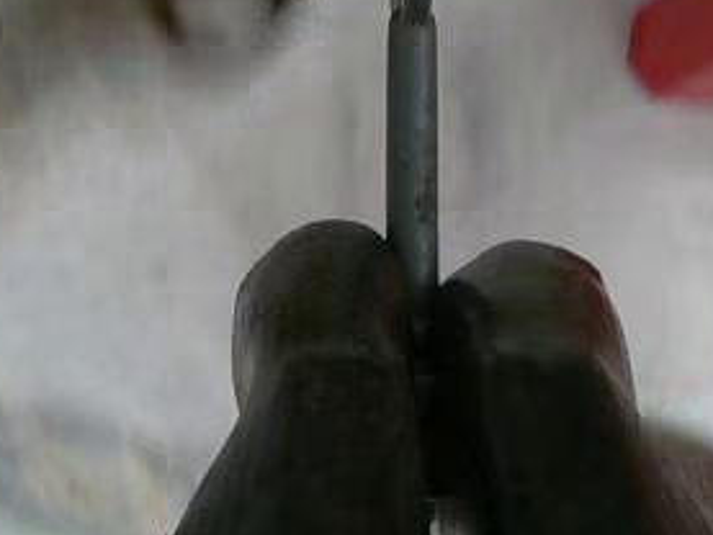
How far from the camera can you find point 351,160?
2.091ft

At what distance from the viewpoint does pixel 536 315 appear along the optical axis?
84 mm

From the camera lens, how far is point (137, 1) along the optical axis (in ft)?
2.06

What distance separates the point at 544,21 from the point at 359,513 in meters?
0.63

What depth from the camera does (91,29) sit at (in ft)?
2.04

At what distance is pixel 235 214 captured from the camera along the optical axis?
0.63 meters

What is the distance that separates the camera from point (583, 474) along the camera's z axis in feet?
0.21

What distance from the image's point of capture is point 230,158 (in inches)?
24.74

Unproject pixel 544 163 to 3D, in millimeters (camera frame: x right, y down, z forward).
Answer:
(117, -65, 653)

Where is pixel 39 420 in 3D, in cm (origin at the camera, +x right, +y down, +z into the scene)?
(-18.5, 8.9, 60.7)

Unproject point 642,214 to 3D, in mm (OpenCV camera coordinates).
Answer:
(180, -33, 660)

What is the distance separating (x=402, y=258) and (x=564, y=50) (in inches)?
23.29

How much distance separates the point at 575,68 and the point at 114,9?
288 millimetres

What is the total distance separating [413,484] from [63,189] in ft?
1.91

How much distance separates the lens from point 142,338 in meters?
0.62

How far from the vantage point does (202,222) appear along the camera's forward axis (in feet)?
2.05
